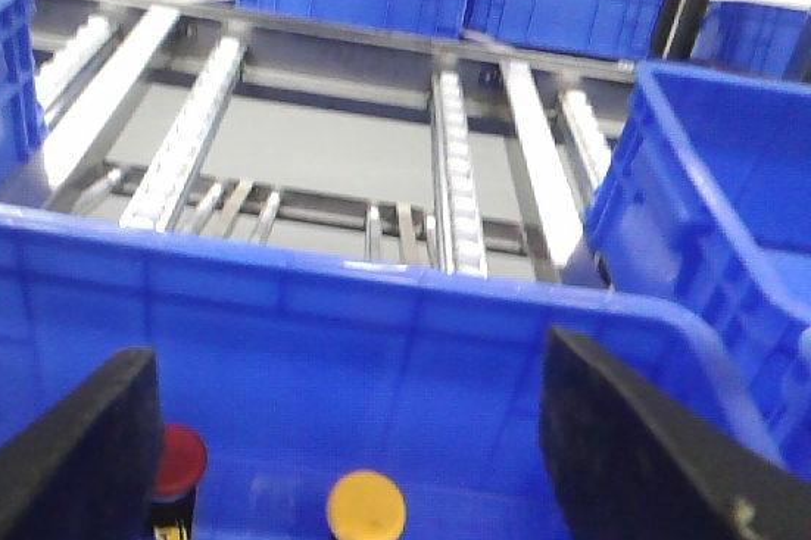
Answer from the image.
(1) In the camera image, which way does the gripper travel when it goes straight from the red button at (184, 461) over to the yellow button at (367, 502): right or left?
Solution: right
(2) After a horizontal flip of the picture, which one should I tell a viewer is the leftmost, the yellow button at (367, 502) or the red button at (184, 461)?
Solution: the yellow button
